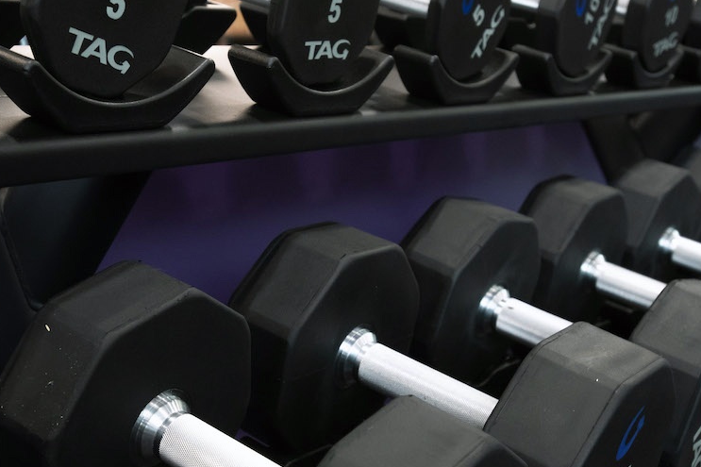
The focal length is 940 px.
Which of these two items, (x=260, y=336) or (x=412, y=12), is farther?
(x=412, y=12)

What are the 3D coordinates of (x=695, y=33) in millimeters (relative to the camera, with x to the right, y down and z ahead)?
(468, -272, 1330)

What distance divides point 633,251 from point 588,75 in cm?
23

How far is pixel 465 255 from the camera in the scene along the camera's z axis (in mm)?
879

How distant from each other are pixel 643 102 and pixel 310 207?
17.5 inches

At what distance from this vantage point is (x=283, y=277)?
0.76 metres

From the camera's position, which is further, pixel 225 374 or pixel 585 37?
pixel 585 37

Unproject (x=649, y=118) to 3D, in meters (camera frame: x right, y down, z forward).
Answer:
(0.46, -0.18, 1.49)

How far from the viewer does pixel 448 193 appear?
1256mm

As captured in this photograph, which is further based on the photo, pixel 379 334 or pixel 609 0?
pixel 609 0

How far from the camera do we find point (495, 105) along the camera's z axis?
95 centimetres

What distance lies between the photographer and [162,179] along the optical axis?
894mm

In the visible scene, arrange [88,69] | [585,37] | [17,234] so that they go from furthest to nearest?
[585,37] > [17,234] > [88,69]

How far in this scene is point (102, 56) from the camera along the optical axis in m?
0.56

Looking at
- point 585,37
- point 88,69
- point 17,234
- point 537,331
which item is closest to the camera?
point 88,69

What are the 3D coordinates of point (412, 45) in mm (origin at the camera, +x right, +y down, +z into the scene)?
(67, -204, 1039)

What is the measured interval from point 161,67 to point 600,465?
0.40m

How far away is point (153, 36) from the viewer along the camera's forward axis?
0.58 meters

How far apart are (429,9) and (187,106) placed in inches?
10.6

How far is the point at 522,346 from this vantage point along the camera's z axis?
100 cm

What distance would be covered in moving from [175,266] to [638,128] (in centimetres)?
86

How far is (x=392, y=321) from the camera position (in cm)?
81

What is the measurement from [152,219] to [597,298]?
0.53 metres
